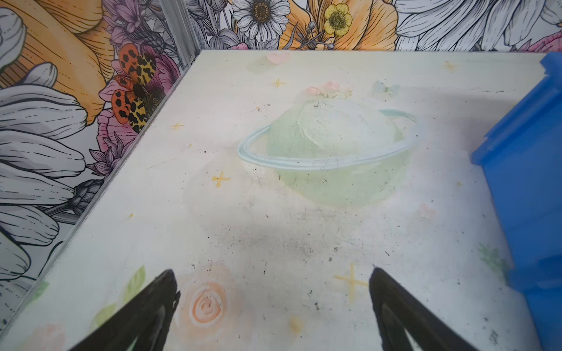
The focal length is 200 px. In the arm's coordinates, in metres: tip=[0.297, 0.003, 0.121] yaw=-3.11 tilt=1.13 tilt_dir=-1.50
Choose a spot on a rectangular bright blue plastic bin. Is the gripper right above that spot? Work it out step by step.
Rectangular bright blue plastic bin: at (500, 155)
Spot straight below the gripper: (281, 308)
Gap right in the picture ≈ 0.255 m
Gap up in the picture ≈ 0.131 m
Picture right, in the arm's axes = (cos(yaw), sin(yaw)) = (cos(-3.11), sin(-3.11)) = (-1.000, -0.032)
Picture up, in the arm's axes = (-sin(yaw), cos(yaw)) = (0.032, -1.000)
Move = gap right * picture right + gap up * picture up = 0.255 * (-1.000, -0.032) + 0.131 * (0.032, -1.000) = (-0.251, -0.139) m
Target = tip + move = (0.297, 0.003) + (-0.251, -0.139) = (0.046, -0.136) m
Distance to move = sqrt((-0.251)^2 + (-0.139)^2) = 0.287 m
Lined up (within 0.02 m)? 0.287 >= 0.02, so no
